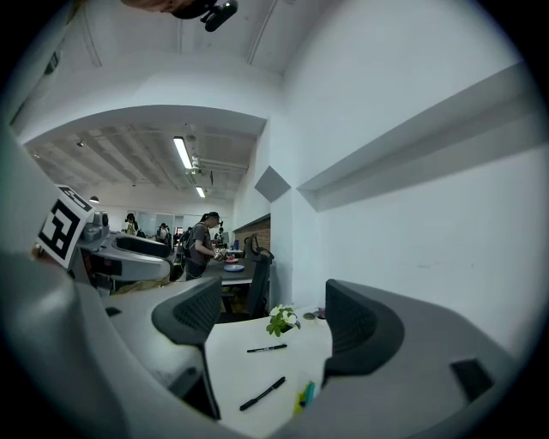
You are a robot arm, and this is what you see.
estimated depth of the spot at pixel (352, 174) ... 23.3 in
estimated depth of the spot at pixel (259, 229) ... 88.2 in
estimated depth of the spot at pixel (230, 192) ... 183.9 in
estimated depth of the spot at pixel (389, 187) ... 16.5 in
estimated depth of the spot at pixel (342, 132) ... 18.2 in
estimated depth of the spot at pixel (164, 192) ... 154.0 in
